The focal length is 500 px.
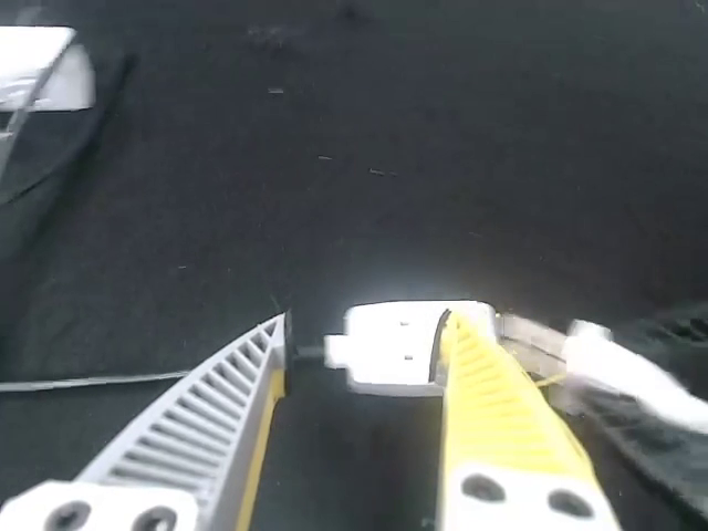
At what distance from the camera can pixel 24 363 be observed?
0.173m

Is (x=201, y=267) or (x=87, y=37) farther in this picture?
(x=87, y=37)

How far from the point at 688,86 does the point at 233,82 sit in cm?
26.4

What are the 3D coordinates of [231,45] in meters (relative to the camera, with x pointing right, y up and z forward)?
(-0.057, 0.111, 0.265)

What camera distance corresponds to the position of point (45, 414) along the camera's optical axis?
0.546 ft

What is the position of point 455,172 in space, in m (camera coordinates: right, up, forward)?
(0.055, 0.041, 0.242)

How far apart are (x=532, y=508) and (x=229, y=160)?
0.633 ft

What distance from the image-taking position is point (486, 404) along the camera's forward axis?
3.68 inches

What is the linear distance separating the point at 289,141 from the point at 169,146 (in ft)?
0.177

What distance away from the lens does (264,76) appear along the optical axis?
10.13 inches

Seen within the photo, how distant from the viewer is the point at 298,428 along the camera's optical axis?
175 mm

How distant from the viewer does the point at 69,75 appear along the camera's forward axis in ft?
0.666

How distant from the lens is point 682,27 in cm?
32.7

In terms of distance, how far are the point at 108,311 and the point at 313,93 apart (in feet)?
0.471

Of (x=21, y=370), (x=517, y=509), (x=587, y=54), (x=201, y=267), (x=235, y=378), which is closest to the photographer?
(x=517, y=509)

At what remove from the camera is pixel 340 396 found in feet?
0.599

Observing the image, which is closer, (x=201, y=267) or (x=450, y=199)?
(x=201, y=267)

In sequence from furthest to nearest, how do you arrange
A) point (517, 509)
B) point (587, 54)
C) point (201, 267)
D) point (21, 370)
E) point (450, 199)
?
point (587, 54)
point (450, 199)
point (201, 267)
point (21, 370)
point (517, 509)

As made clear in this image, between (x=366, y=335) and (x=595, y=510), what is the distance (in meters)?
0.098

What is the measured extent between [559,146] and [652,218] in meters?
0.056

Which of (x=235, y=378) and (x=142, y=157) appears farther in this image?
(x=142, y=157)

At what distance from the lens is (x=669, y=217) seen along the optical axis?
243 millimetres

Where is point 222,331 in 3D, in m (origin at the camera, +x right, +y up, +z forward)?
(-0.044, -0.027, 0.188)
